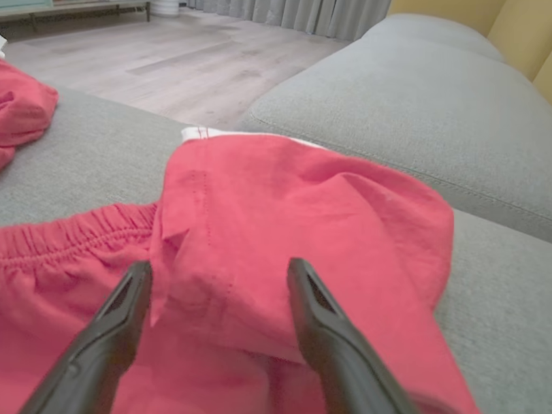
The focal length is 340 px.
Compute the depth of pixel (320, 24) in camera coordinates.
roughly 3.278 m
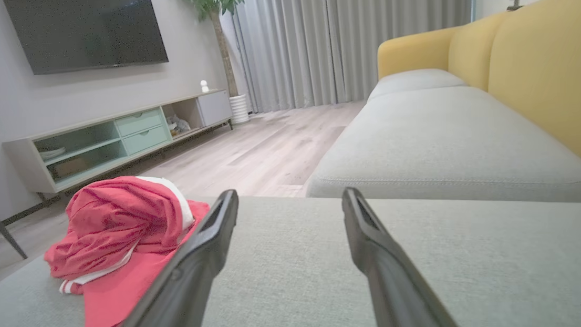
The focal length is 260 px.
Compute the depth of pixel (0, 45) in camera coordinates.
roughly 1.565 m
